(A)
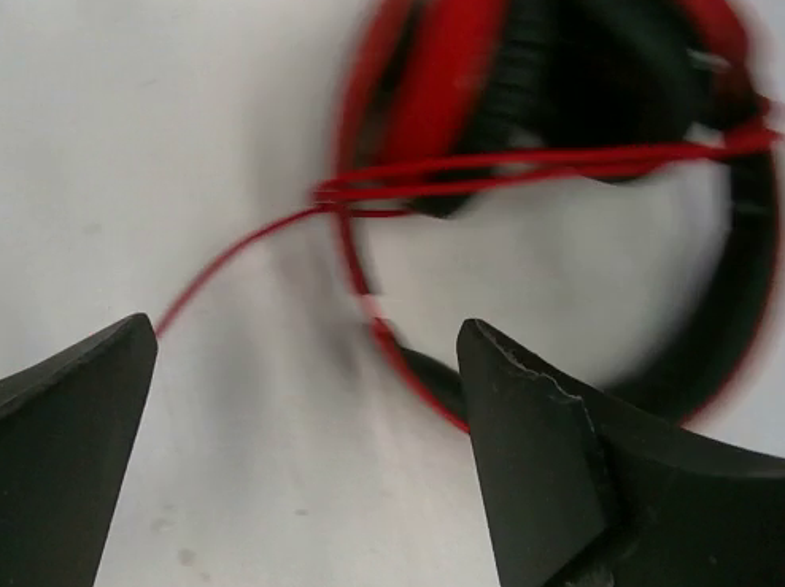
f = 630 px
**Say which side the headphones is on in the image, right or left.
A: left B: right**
B

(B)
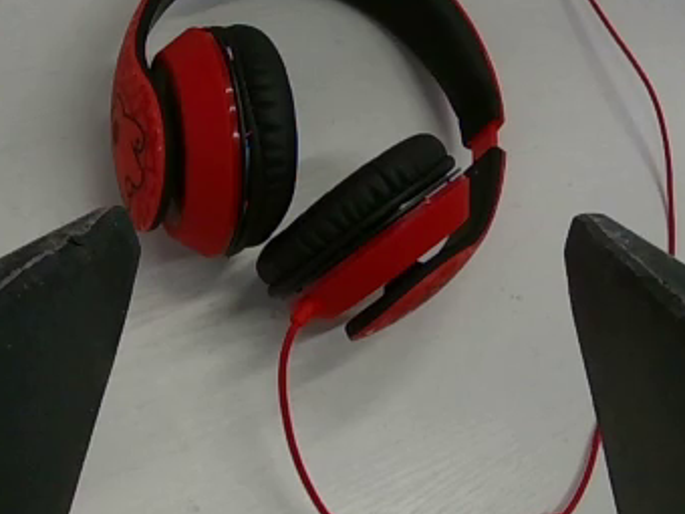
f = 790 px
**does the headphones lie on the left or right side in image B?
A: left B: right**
A

